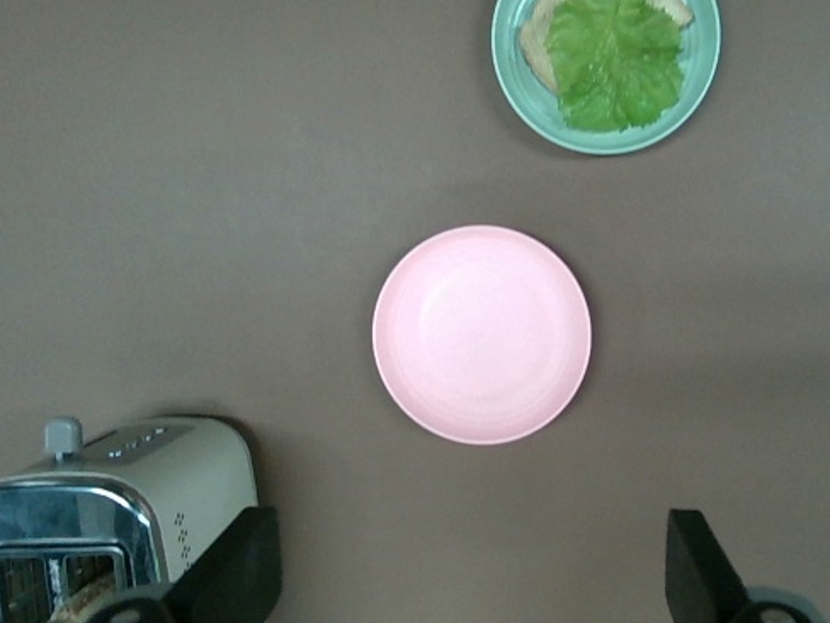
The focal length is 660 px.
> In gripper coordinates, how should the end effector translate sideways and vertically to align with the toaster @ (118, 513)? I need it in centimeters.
27.3 centimeters left; 11.6 centimeters down
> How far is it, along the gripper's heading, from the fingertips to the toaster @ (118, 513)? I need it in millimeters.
293 millimeters
